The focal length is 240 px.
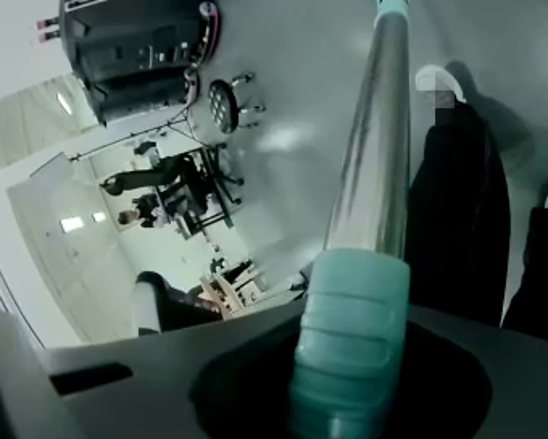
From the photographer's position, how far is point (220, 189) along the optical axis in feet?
9.838

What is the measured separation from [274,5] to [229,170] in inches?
68.03

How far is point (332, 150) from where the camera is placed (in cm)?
112.0

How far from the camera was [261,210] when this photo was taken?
7.594ft

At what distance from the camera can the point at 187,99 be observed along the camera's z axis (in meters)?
2.468

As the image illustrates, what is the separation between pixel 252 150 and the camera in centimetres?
189.3

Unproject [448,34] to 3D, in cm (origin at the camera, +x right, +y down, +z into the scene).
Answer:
(46.9, -52.4, 44.2)

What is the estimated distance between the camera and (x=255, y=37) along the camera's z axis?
3.997ft

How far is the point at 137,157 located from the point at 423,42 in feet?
24.801

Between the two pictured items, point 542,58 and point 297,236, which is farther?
point 297,236

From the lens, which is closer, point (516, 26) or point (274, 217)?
point (516, 26)

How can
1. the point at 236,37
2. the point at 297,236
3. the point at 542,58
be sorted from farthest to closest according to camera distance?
the point at 297,236
the point at 236,37
the point at 542,58

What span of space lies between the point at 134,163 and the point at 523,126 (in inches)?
304.71

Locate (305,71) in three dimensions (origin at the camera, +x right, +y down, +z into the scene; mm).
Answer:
(116, -690, 1017)

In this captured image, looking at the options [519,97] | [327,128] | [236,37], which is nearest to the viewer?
[519,97]

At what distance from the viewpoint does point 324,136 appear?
3.674ft

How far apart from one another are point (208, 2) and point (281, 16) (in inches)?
33.50

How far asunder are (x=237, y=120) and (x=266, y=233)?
1.275 metres

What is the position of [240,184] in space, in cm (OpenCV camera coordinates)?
(-32.0, -32.4, 237.9)

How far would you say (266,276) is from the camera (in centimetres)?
348.0

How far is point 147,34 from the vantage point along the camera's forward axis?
135.1 cm

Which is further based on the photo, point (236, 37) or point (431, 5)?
point (236, 37)

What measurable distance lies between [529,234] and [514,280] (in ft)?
0.861
